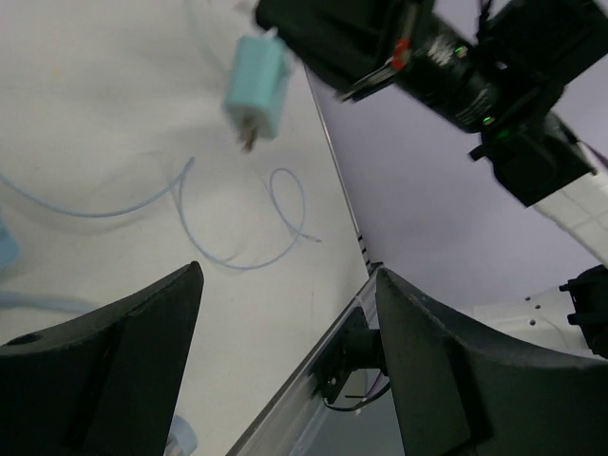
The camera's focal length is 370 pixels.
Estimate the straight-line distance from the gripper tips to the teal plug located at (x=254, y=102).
101 mm

